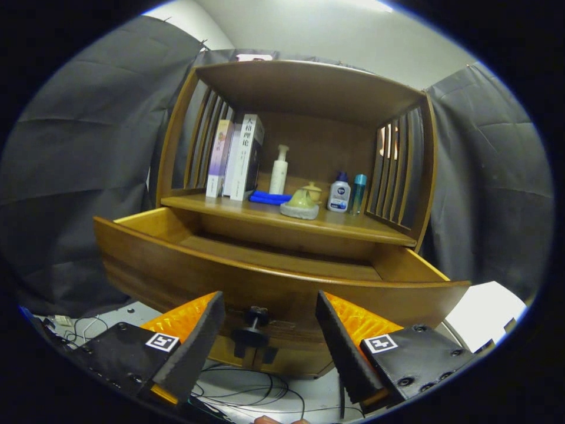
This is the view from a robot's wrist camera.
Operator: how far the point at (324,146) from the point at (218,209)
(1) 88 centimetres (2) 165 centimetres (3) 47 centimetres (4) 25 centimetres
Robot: 3
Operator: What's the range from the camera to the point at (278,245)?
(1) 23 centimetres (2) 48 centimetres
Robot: 2
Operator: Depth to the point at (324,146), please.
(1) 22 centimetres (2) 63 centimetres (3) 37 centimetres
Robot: 2
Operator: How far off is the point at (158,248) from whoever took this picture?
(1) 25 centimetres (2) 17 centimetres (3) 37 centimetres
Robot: 2
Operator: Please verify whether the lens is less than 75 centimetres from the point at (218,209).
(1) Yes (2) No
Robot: 1
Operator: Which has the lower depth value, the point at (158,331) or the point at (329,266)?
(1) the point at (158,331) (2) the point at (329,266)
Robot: 1
